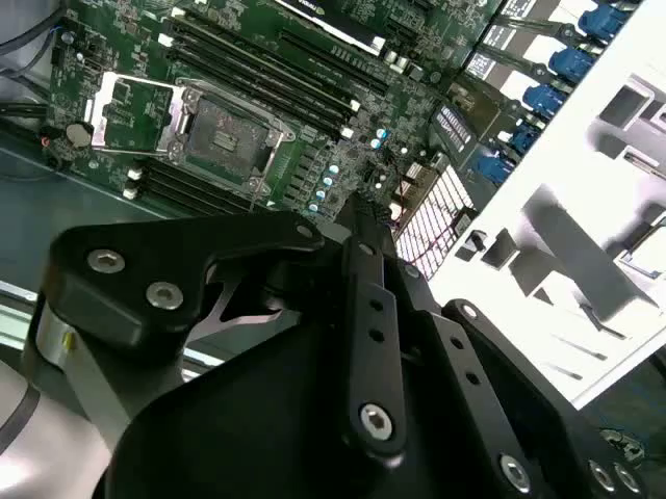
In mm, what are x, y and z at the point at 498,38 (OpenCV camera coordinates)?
(124, -154, 302)

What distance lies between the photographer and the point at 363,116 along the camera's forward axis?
33.1 centimetres

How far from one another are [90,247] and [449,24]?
0.996 feet

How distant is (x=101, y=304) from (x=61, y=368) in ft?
0.074

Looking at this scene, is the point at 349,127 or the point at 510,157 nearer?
the point at 510,157

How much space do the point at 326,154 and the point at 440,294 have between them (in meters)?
0.170

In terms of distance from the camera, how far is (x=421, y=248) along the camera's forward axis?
27.9 centimetres

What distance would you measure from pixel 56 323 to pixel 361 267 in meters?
0.068

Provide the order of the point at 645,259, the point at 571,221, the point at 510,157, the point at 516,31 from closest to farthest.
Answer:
the point at 510,157 < the point at 516,31 < the point at 571,221 < the point at 645,259

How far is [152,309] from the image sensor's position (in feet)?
0.226

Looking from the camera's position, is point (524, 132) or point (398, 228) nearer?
point (524, 132)

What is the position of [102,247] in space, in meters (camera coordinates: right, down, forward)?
(-0.042, 0.000, 0.076)

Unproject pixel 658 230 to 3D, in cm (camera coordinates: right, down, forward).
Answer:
(30.1, -1.6, 37.6)

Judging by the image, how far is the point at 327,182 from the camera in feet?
1.165

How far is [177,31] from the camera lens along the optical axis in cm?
29.7

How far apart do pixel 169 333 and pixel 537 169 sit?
18.7 centimetres

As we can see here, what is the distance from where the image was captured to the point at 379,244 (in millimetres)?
134

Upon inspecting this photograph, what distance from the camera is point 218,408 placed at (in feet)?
0.202

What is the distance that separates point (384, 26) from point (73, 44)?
237mm

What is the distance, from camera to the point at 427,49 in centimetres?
30.5

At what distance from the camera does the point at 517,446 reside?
71 mm

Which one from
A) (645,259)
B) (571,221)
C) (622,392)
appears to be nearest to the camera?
(571,221)

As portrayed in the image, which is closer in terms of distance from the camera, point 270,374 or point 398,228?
point 270,374
